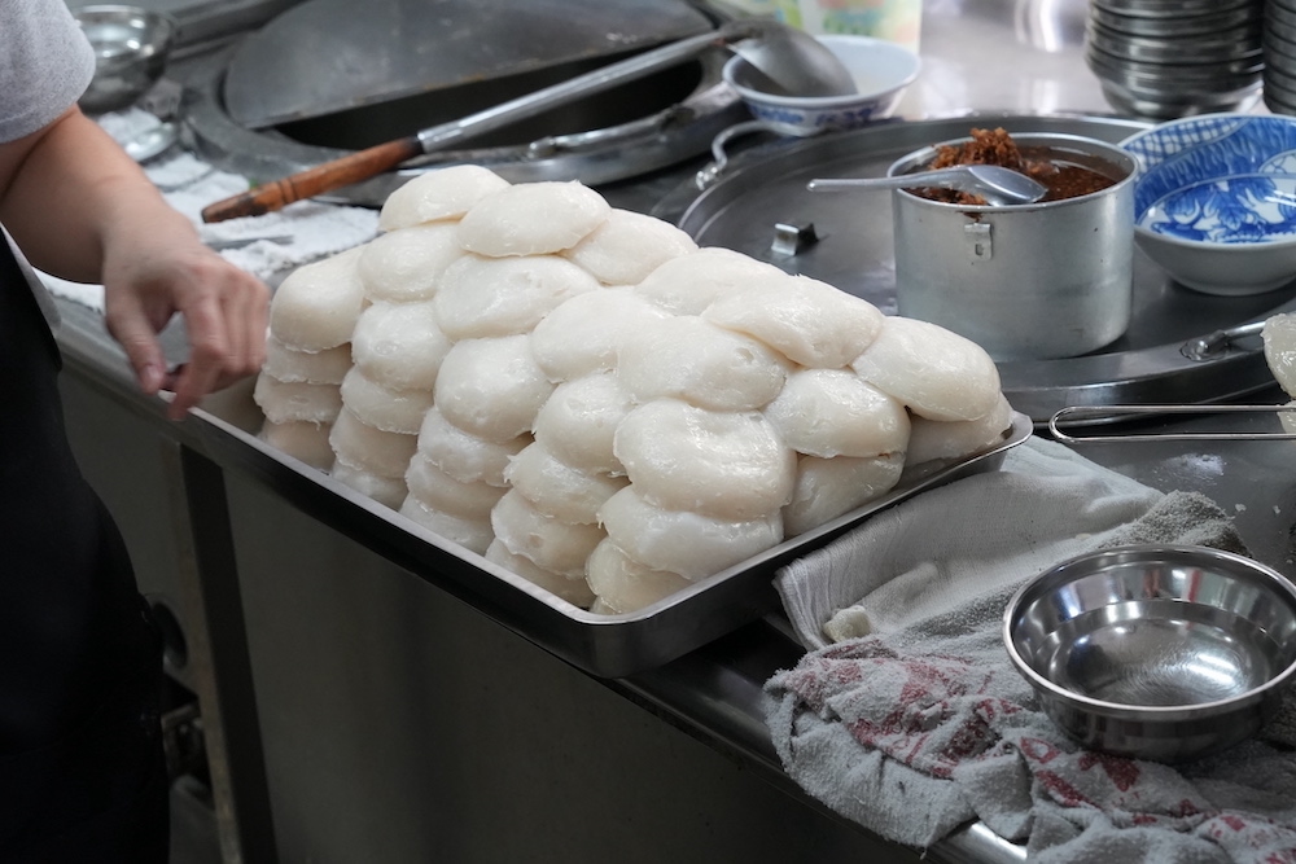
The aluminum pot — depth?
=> 5.3 ft
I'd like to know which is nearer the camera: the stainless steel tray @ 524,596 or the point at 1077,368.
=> The stainless steel tray @ 524,596
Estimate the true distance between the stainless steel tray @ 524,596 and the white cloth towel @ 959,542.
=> 0.9 ft
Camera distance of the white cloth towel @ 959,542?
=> 4.7 ft
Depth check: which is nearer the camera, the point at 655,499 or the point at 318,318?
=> The point at 655,499
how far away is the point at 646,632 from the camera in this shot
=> 4.3 ft
